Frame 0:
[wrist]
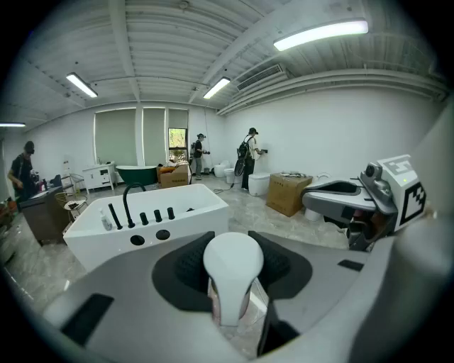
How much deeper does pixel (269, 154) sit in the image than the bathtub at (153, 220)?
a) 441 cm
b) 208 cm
b
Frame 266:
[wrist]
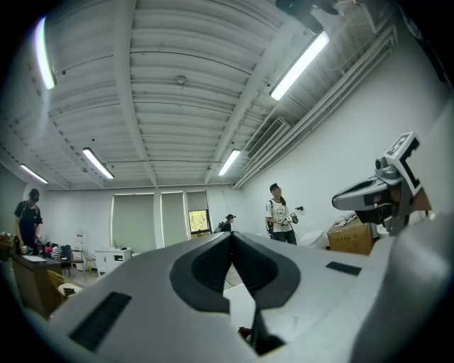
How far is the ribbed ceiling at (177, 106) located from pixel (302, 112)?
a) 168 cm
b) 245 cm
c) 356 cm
b
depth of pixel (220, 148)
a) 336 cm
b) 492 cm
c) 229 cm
c
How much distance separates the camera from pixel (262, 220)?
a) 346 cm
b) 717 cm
a
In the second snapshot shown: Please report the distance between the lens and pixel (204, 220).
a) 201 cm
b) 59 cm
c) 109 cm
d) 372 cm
d
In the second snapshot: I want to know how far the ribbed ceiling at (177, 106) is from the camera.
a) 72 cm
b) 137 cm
b
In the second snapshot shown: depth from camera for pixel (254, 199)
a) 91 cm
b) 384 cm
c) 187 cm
b
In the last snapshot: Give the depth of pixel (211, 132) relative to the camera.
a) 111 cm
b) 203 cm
b
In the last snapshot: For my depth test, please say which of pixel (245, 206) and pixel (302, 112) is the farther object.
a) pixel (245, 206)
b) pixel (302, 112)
a
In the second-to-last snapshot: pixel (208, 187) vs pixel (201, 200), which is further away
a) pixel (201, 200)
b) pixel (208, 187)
b
